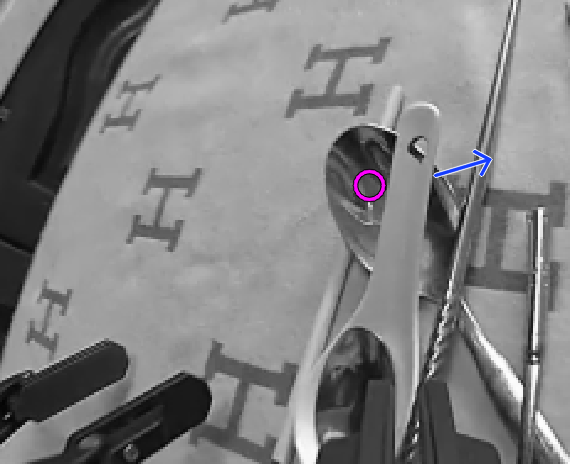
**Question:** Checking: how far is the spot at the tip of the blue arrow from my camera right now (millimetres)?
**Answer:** Approximately 171 millimetres

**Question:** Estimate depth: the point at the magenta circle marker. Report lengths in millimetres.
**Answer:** Approximately 172 millimetres

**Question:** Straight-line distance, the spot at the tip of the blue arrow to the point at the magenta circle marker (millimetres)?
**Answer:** Approximately 43 millimetres

